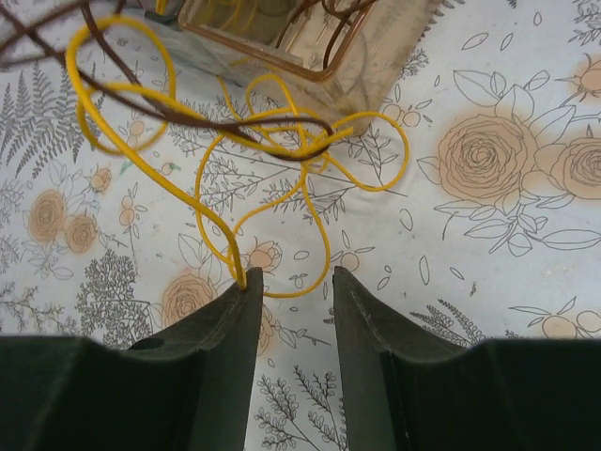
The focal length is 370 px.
<question>Find the distance between point [501, 122] and the camera. In millimeters, please.</question>
<answer>About 164mm.</answer>
<question>Find the distance between point [555, 434] and the camera. In millimeters, please.</question>
<answer>About 29mm.</answer>
<question>Find the distance between point [247, 435] and the camera. In millimeters, please.</question>
<answer>About 186mm.</answer>
<question>Find the distance between point [61, 238] and the camera. In millimeters, please.</question>
<answer>About 260mm.</answer>
<question>Find the distance between point [58, 130] and the camera. In millimeters, please.</question>
<answer>About 280mm.</answer>
